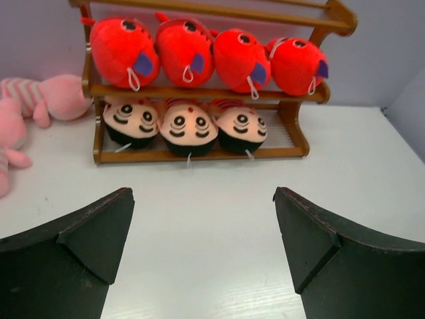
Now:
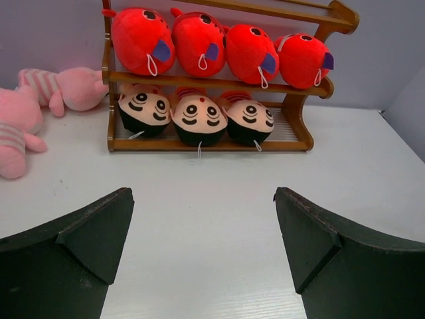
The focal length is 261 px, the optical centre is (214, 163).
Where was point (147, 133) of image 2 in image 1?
[134, 145]
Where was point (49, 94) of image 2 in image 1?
[32, 104]
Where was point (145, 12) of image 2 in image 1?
[124, 23]
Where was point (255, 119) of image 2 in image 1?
[246, 129]
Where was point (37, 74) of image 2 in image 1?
[19, 84]
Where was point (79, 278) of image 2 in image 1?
on the gripper
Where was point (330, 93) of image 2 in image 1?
[326, 98]
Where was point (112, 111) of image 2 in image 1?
[98, 122]
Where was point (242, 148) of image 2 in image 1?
[235, 157]
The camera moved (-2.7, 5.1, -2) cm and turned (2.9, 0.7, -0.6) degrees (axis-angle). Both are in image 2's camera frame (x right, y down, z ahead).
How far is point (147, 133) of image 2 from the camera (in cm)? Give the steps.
Match in image 1: (134, 145)
Lens distortion: small
With the camera's turn undone = (134, 145) rotated by (-2.9, -0.7, 0.6) degrees = (131, 157)
Shift in y = 157 - 133 = 24 px
Pixels from centre = 157 - 163 = -6 px
Depth = (focal length * move down - pixels from centre * move ahead) / shift = (261 * 5.1 - (-6) * (-2)) / 24 = (1331.1 - 12) / 24 = 1319.1 / 24 = 55.0 cm
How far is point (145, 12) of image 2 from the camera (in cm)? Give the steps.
Match in image 1: (124, 23)
Lens distortion: small
With the camera's turn undone = (124, 23) rotated by (-2.9, -0.7, 0.6) degrees = (124, 38)
Shift in y = 38 - 12 = 26 px
Pixels from centre = 38 - 163 = -125 px
Depth = (focal length * move down - pixels from centre * move ahead) / shift = (261 * 5.1 - (-125) * (-2)) / 26 = (1331.1 - 250) / 26 = 1081.1 / 26 = 41.6 cm
